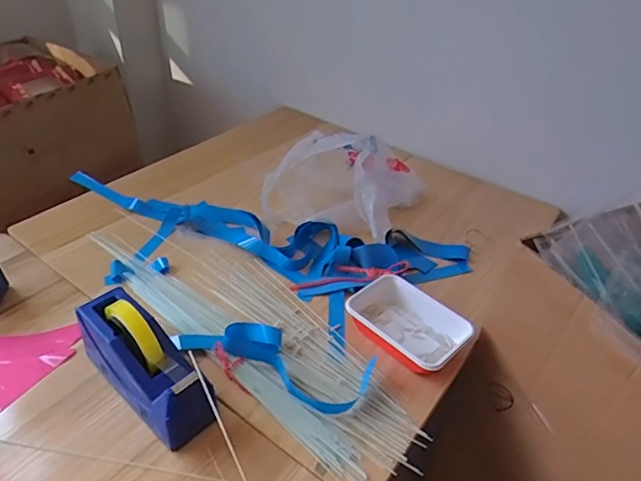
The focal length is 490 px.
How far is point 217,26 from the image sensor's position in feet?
4.65

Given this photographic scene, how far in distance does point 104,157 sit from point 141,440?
36.18 inches

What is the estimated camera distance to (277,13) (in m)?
1.23

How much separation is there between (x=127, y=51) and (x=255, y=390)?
51.74 inches

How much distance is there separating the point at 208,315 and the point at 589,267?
0.52 meters

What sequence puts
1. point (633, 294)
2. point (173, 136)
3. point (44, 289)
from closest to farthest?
point (633, 294), point (44, 289), point (173, 136)

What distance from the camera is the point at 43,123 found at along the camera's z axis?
1136mm

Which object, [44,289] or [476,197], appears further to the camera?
[476,197]

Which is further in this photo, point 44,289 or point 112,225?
point 112,225

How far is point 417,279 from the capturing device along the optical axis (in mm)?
881

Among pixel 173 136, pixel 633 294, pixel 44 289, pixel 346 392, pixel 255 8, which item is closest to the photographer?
pixel 633 294

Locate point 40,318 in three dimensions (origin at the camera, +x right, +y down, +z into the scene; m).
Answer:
(-0.418, 0.116, 0.733)

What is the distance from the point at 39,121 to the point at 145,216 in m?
0.43

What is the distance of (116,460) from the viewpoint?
0.57 meters

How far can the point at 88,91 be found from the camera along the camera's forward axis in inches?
47.77

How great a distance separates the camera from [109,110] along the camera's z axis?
1279 millimetres

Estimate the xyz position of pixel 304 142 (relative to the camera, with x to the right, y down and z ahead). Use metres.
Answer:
(-0.029, -0.182, 0.912)

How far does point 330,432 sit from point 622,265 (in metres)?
0.39

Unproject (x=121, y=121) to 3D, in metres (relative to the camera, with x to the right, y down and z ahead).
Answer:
(-0.537, -0.320, 1.327)

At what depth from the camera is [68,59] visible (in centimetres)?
136.9

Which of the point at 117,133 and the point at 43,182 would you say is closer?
the point at 43,182

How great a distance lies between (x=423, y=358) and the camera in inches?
27.57

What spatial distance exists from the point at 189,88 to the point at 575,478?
151.3cm
